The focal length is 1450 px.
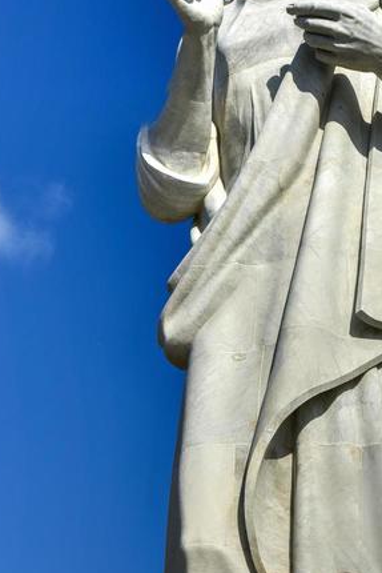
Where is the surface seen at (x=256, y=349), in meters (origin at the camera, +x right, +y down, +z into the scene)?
(0.38, 0.37, 8.52)

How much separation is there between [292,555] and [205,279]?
1878mm

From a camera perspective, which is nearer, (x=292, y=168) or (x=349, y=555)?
(x=349, y=555)

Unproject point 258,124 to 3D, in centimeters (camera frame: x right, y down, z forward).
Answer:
(44, -103, 938)

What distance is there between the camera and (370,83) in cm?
933

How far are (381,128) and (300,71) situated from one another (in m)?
0.63

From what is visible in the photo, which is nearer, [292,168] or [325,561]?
[325,561]

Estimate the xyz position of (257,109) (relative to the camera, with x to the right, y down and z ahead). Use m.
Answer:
(0.43, -1.13, 9.45)

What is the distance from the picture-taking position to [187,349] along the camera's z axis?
28.9 ft

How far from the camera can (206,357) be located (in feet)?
28.1

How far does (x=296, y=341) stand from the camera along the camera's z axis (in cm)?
813

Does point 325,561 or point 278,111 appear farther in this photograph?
point 278,111

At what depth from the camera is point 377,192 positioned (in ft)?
28.9

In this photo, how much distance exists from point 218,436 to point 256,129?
7.21 feet

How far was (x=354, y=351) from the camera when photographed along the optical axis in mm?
8167

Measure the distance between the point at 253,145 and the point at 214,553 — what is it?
276cm

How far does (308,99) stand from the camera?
9.14m

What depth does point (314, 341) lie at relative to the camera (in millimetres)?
8139

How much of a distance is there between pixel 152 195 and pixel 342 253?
5.67 ft

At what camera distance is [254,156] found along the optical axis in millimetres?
9025

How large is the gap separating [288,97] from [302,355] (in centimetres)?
189
